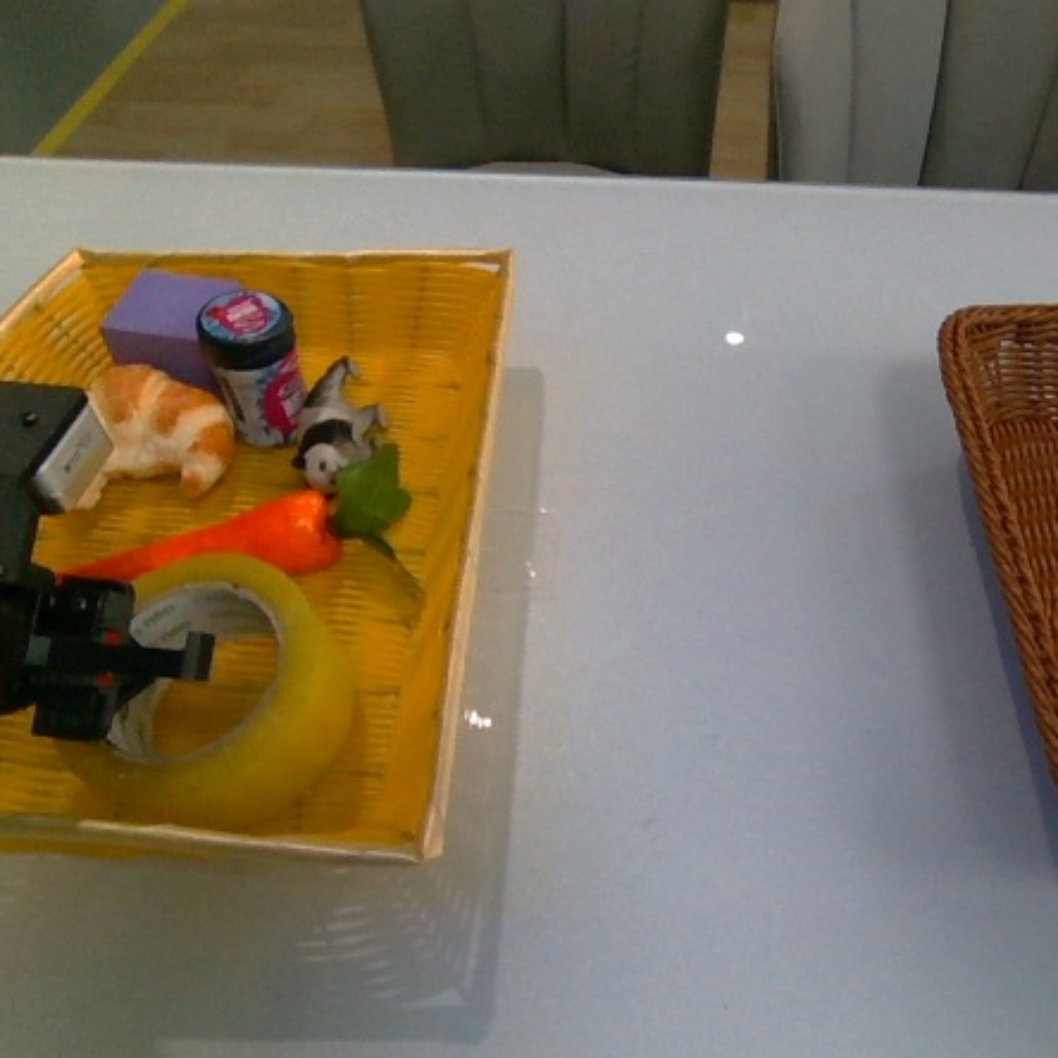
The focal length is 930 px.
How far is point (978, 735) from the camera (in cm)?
45.6
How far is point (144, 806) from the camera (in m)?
0.38
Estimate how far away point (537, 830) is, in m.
0.43
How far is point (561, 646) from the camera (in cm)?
48.9
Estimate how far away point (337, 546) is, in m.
0.49
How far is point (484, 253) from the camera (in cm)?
58.8
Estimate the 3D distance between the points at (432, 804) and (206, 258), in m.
0.45
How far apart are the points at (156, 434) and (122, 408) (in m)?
0.02
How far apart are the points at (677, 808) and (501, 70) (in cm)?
120.5
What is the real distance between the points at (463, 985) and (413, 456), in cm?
30.7
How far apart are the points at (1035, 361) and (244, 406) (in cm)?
47.5
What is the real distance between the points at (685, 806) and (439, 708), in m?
0.13
